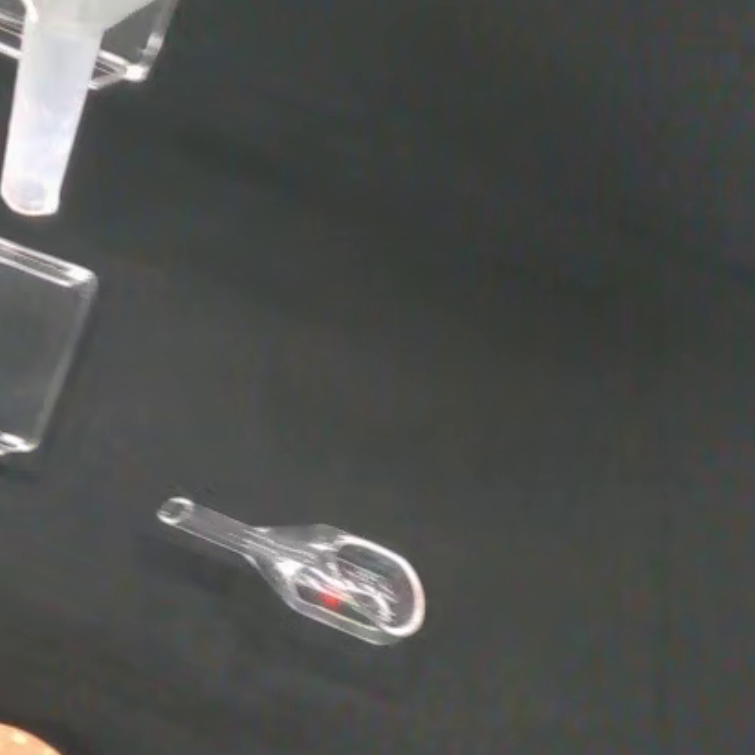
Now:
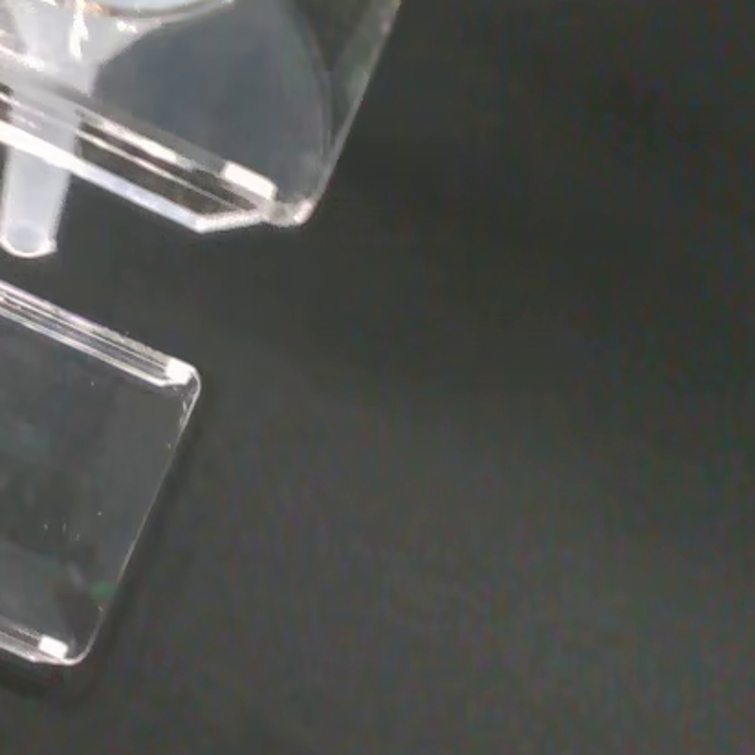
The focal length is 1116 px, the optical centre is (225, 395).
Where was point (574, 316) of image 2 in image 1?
[355, 234]
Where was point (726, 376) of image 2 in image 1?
[463, 270]
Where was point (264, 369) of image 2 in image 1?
[140, 272]
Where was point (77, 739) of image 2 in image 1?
[33, 497]
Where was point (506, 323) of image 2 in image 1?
[307, 239]
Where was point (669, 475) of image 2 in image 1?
[425, 333]
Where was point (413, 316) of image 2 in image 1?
[241, 236]
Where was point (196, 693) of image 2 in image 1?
[110, 470]
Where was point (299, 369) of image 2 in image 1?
[164, 271]
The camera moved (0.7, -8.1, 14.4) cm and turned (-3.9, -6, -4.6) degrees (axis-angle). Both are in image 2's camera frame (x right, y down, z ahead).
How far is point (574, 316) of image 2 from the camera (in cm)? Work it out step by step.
In image 1: (355, 234)
Lens distortion: small
Corrected for the turn = (355, 234) rotated by (3.9, 6, 4.6) degrees = (494, 168)
Shift in y = 168 − 316 = -148 px
Pixels from centre = 168 − 395 = -227 px
Depth = (focal length × move down − pixels from centre × move ahead) / shift = (1116 × (-8.1) − (-227) × 14.4) / (-148) = (-9039.6 − (-3268.8)) / (-148) = -5770.8 / (-148) = 39.0 cm
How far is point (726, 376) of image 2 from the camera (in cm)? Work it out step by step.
In image 1: (463, 270)
Lens distortion: small
Corrected for the turn = (463, 270) rotated by (3.9, 6, 4.6) degrees = (604, 213)
Shift in y = 213 − 376 = -163 px
Pixels from centre = 213 − 395 = -182 px
Depth = (focal length × move down − pixels from centre × move ahead) / shift = (1116 × (-8.1) − (-182) × 14.4) / (-163) = (-9039.6 − (-2620.8)) / (-163) = -6418.8 / (-163) = 39.4 cm
